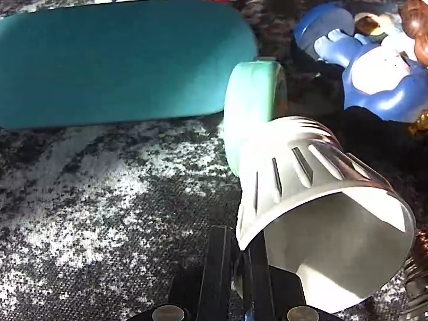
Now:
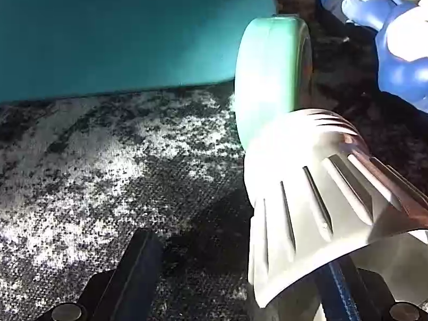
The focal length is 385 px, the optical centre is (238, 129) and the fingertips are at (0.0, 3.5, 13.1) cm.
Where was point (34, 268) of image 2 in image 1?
[58, 268]
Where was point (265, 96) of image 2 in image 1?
[249, 124]
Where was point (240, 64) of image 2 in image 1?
[228, 99]
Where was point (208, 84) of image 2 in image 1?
[199, 115]
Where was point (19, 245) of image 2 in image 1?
[43, 249]
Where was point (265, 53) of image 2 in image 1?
[248, 90]
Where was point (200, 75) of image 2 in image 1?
[193, 107]
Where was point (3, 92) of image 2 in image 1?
[22, 119]
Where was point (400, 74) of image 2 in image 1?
[363, 105]
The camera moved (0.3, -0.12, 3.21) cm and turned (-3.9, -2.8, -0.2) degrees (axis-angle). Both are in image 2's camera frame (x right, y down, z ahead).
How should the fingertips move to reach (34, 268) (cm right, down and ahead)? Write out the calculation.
Match in image 1: (58, 268)
Lens distortion: too large to triangulate
Depth by eye ≈ 11.4 cm
Right of the camera ≈ -7.1 cm
Down from the camera ≈ 4.8 cm
Offset = (right, down, depth) - fingertips = (-7.1, 4.8, 11.4) - (0.0, 3.5, 13.1) = (-7.1, 1.3, -1.7) cm
Would the fingertips close on that exact spot? no
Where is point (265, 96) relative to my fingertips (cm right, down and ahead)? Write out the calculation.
Match in image 1: (249, 124)
Lens distortion: small
Without the rotation = (249, 124) rotated by (3.9, 2.8, 0.2) degrees = (268, 98)
Disparity in x = 268 - 265 = 3 px, too small to triangulate
Depth by eye ≈ 11.7 cm
Right of the camera = (x - centre x) · depth / focal length = (265 - 238) · 11.7 / 385 = 0.8 cm
Down from the camera = (y - centre y) · depth / focal length = (96 - 129) · 11.7 / 385 = -1.0 cm
Offset = (right, down, depth) - fingertips = (0.8, -1.0, 11.7) - (0.0, 3.5, 13.1) = (0.8, -4.5, -1.4) cm
Would the fingertips close on that exact spot? no
